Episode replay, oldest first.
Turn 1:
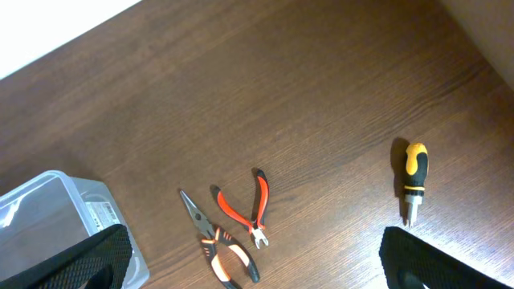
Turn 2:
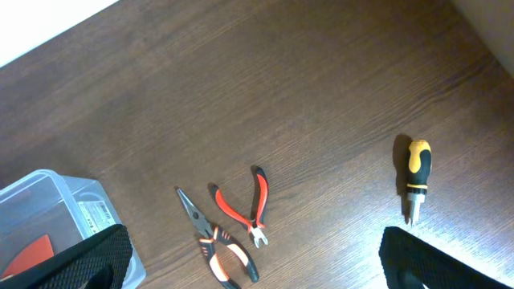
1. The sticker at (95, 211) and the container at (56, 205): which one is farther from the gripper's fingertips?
The container.
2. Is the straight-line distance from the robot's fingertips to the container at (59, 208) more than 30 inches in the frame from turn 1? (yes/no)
No.
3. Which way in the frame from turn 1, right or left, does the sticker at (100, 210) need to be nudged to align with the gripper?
Right.
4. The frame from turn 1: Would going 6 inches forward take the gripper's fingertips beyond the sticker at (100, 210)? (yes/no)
No.
